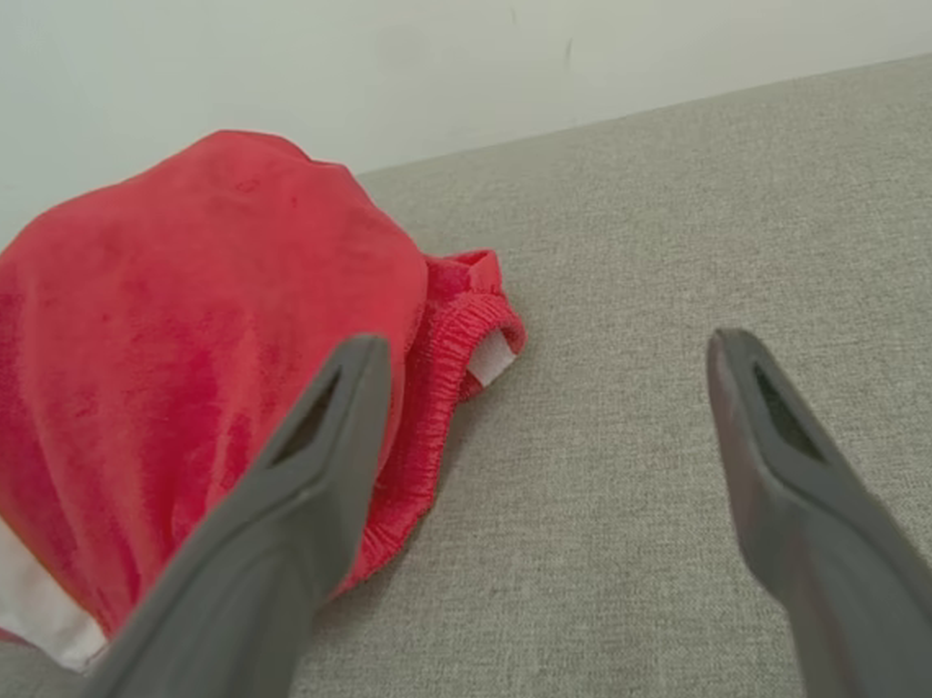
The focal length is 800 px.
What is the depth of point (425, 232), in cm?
38.7
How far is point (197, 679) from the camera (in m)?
0.062
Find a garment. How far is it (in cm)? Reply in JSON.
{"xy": [46, 447], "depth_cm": 19.6}
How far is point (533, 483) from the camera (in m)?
0.240
